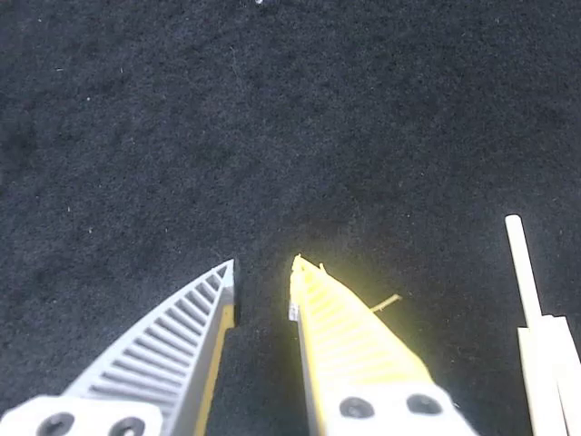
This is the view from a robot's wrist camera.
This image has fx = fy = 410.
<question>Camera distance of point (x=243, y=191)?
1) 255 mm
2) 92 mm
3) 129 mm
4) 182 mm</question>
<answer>4) 182 mm</answer>
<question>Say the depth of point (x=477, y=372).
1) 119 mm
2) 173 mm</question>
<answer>2) 173 mm</answer>
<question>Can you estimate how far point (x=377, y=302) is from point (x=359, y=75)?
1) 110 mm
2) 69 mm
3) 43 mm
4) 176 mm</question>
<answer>1) 110 mm</answer>
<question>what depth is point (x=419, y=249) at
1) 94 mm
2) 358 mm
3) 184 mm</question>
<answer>3) 184 mm</answer>
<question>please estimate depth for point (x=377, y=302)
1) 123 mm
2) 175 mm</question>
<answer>2) 175 mm</answer>
